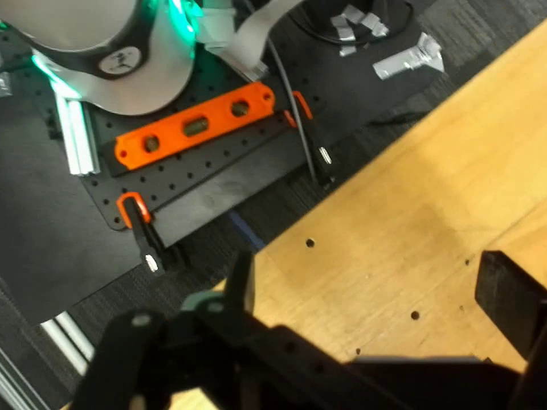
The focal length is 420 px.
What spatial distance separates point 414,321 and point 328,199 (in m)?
0.15

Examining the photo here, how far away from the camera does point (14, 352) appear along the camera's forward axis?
1.26 m

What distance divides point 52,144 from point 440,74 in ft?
1.57

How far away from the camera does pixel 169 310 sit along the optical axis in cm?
128.4

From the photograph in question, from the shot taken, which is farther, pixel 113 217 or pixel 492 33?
pixel 492 33

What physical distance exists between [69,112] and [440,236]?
429 mm

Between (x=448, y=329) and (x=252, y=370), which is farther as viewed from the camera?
(x=448, y=329)

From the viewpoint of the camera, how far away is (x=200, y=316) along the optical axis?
111 mm

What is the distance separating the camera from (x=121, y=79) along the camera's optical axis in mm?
398

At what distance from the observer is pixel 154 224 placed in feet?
1.69

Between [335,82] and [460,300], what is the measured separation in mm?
290

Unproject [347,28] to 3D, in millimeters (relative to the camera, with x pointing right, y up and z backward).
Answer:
(91, 219, -515)

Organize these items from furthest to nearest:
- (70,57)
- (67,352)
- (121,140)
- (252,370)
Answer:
(67,352) > (121,140) > (70,57) > (252,370)

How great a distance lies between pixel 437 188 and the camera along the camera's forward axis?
42.9cm

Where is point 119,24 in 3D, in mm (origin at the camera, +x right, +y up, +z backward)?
(-118, 138, -325)

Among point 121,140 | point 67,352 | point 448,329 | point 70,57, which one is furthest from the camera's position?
point 67,352

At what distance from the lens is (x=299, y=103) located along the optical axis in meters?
0.50

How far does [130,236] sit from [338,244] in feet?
0.82

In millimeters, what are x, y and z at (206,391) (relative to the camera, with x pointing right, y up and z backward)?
(-18, -52, -116)

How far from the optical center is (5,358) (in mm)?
1261

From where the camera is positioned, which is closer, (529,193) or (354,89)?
(529,193)

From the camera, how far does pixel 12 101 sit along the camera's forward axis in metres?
0.51

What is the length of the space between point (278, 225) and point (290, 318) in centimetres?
85.1
